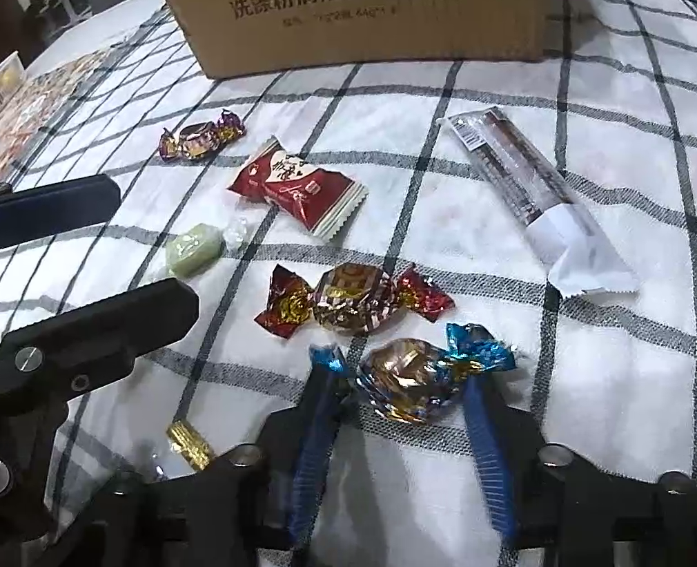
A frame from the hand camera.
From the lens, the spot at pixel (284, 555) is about 113 mm away.
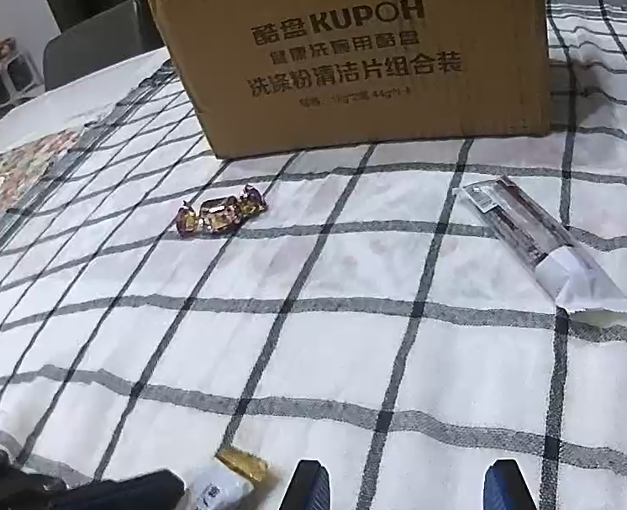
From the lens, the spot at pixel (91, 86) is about 875 mm away.
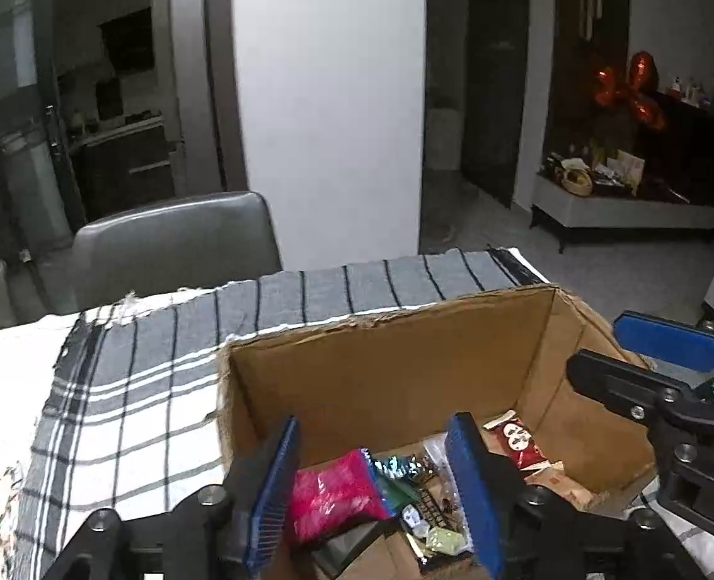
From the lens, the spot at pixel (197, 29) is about 979 mm away.
